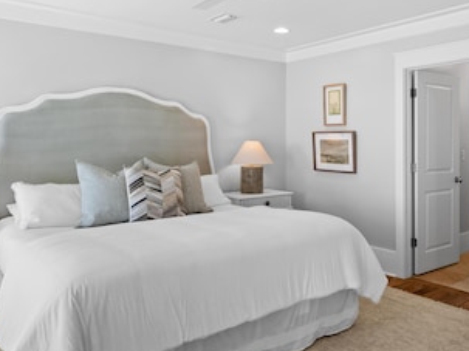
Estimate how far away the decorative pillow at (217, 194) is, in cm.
423.8
